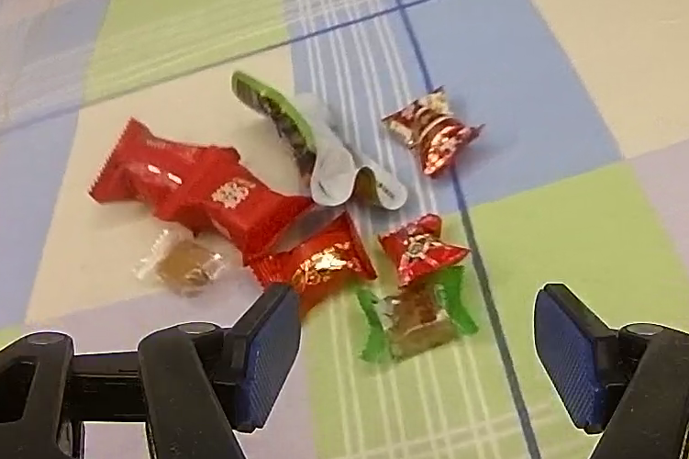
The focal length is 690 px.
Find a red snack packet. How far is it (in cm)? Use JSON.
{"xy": [333, 259], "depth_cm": 27.0}
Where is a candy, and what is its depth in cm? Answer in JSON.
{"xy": [429, 130], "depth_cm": 31.7}
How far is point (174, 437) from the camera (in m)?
0.066
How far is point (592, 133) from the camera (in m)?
0.318
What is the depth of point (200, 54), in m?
0.433
